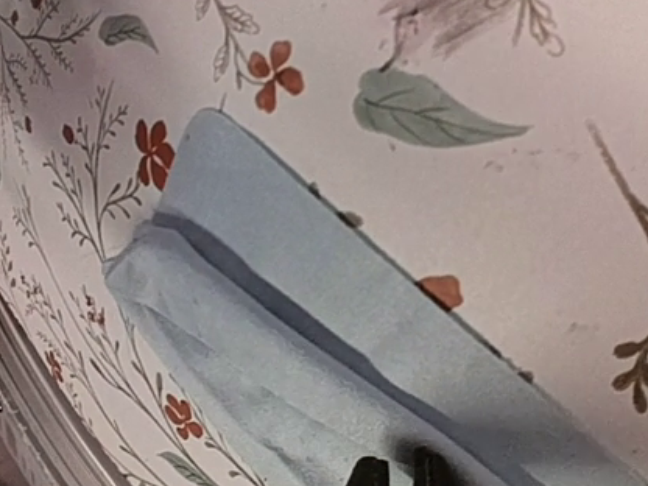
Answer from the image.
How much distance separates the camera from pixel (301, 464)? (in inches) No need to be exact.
Around 5in.
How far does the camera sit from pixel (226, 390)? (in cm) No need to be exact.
Around 14cm.
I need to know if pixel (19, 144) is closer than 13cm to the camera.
No.
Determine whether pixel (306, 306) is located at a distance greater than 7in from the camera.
No.
